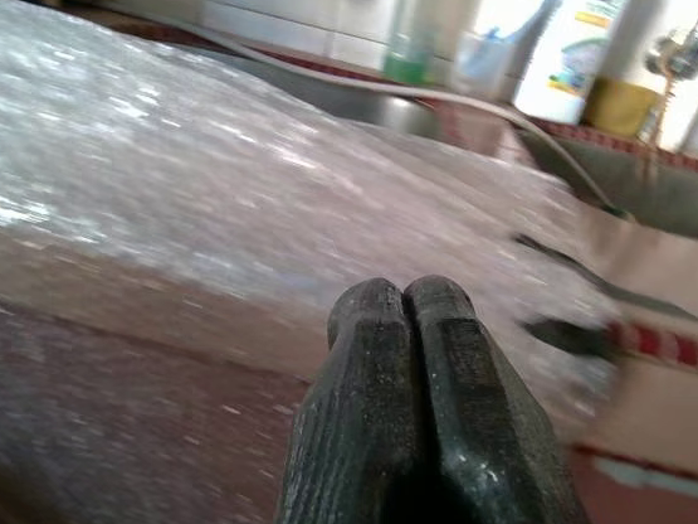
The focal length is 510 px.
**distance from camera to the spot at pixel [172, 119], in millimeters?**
275 mm

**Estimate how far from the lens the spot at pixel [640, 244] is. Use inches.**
13.2 in

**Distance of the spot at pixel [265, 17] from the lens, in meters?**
0.734 m

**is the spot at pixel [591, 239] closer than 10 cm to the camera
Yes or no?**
No

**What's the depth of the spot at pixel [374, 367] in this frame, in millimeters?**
65 mm

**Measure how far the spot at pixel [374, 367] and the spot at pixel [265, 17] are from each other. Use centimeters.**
77.5 cm

